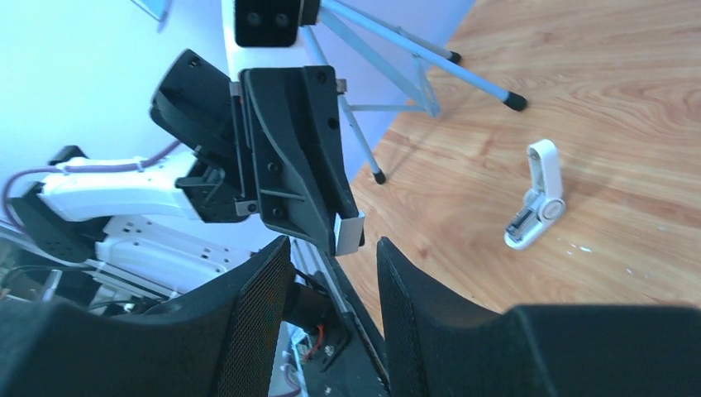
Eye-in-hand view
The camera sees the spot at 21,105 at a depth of 24.8 inches.
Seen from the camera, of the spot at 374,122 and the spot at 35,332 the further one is the spot at 374,122.
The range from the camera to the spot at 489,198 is 16.9 inches.
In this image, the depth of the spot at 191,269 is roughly 19.1 inches.
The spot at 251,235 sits 33.0 inches from the camera.
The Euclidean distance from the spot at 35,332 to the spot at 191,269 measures 19.5 inches.
